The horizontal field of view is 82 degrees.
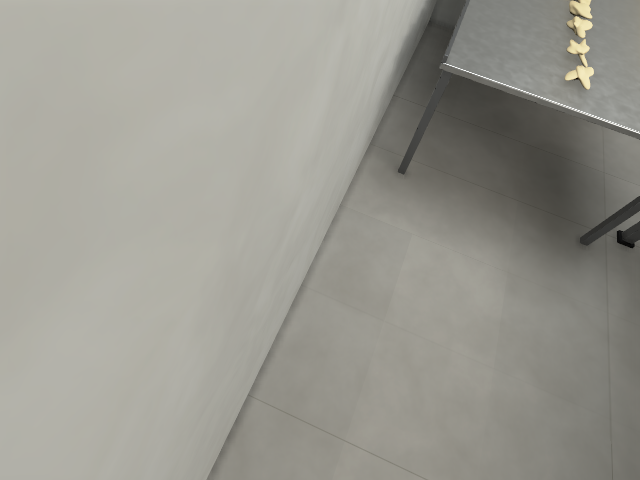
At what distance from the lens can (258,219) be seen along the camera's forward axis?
0.721 m

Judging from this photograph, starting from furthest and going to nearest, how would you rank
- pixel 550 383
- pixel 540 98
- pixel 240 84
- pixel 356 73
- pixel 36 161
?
pixel 550 383 → pixel 540 98 → pixel 356 73 → pixel 240 84 → pixel 36 161

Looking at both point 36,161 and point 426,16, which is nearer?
point 36,161

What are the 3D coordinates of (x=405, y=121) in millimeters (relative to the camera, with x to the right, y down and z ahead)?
(644, -892, 2755)

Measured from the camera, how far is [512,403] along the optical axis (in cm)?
179.2

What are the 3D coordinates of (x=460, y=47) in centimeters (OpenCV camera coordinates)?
(71.2, -97.5, 185.3)

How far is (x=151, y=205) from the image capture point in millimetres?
356

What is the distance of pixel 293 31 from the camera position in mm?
516

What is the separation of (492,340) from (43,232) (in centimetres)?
209.7

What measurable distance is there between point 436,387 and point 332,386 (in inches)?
20.23

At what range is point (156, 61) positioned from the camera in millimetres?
285

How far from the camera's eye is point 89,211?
28.1 cm

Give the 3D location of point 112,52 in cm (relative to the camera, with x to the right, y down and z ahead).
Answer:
(-13.8, -12.5, 24.3)

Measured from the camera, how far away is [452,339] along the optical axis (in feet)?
6.309

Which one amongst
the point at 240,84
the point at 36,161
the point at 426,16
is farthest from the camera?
the point at 426,16

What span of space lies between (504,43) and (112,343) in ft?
7.396

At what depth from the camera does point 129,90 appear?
0.271 m

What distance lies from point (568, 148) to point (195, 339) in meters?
3.174

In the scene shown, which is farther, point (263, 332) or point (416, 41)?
point (416, 41)

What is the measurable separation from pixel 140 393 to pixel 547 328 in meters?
2.152

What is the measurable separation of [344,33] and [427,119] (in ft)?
4.701

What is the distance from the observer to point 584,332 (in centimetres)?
203.6

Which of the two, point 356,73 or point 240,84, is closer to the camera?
point 240,84
